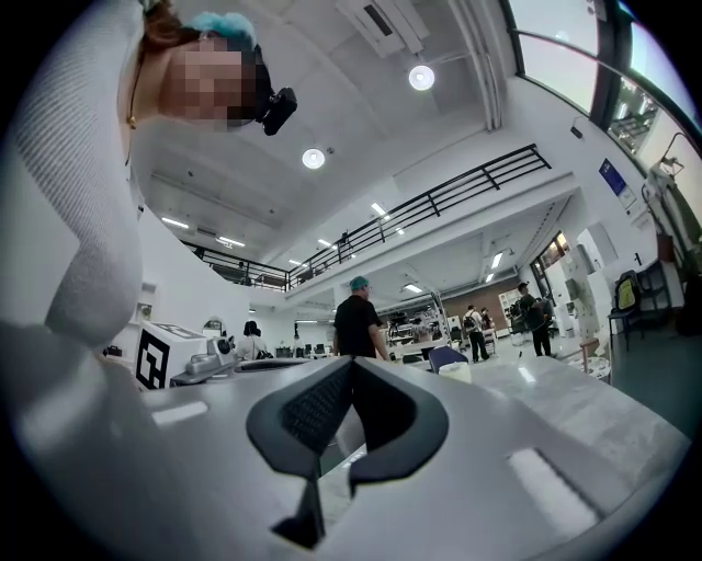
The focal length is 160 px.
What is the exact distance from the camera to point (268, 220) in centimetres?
601.5

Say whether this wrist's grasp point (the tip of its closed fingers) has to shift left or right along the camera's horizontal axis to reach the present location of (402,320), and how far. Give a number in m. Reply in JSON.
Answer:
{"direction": "right", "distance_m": 0.885}

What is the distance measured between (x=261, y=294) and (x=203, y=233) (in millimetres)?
4417

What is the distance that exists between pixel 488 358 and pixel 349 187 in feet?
21.36

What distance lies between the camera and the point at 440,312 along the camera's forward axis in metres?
2.67

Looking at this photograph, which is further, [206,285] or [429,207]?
[429,207]

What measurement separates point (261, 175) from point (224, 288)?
376.8cm

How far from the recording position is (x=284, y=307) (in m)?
5.42

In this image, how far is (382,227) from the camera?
3832 millimetres

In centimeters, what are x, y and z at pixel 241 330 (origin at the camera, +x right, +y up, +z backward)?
(-216.0, -105.0, -272.3)

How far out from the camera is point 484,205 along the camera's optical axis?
7.426ft

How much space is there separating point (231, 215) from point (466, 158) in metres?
7.73

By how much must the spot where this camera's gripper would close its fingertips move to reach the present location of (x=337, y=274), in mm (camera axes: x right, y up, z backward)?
(-427, 78, -3915)

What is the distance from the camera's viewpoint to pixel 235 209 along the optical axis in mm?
5154

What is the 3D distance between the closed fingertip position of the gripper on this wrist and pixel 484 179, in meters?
4.03

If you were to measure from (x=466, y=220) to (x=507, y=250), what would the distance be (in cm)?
206.7

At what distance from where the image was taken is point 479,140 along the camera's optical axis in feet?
8.70

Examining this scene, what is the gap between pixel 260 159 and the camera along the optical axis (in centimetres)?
385.2

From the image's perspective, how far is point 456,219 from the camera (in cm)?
254.1

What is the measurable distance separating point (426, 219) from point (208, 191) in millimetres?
6789

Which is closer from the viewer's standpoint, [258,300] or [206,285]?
[206,285]

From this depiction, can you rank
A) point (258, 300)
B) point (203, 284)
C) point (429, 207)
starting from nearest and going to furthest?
1. point (203, 284)
2. point (429, 207)
3. point (258, 300)

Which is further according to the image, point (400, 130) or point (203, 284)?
point (400, 130)

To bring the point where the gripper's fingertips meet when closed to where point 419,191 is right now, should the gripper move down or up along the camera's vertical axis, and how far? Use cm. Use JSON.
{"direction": "up", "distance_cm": 204.0}

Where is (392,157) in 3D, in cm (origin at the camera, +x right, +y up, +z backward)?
(101.9, 326.3, -394.6)

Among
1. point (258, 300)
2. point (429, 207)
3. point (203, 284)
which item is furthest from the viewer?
point (258, 300)

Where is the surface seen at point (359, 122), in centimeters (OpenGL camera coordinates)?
(10.6, 394.9, -335.8)
